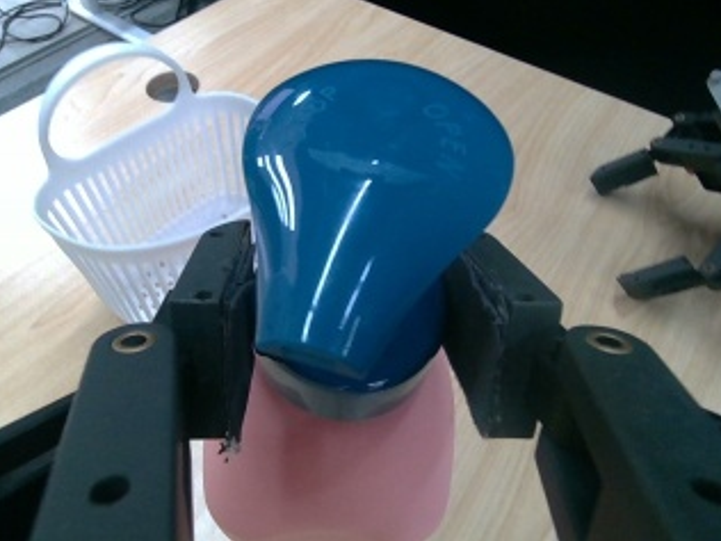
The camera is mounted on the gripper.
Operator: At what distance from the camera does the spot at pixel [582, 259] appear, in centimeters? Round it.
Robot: Maybe 36 centimeters.
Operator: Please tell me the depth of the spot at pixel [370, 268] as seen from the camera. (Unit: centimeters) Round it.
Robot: 7 centimeters, roughly.
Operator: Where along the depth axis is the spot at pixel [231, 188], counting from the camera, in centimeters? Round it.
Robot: Roughly 34 centimeters from the viewpoint.
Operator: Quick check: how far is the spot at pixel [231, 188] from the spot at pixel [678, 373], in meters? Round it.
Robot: That's roughly 0.30 meters.
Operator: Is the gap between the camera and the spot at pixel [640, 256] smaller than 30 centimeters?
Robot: no
